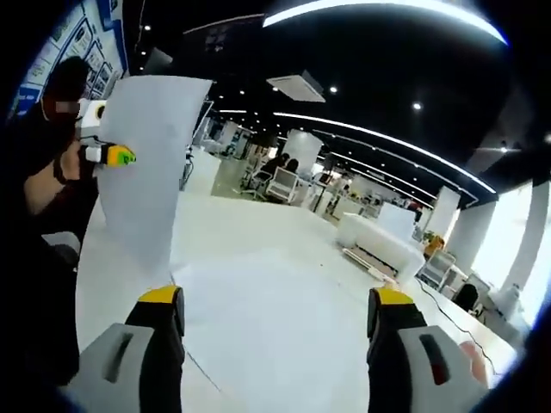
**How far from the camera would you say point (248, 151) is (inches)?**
198.2 in

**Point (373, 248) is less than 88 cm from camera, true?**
yes

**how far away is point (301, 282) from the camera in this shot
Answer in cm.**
39.8 cm

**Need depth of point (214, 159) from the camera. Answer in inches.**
79.5 in

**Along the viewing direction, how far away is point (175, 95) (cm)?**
14.5 cm

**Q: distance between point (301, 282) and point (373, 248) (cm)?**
44.7 cm

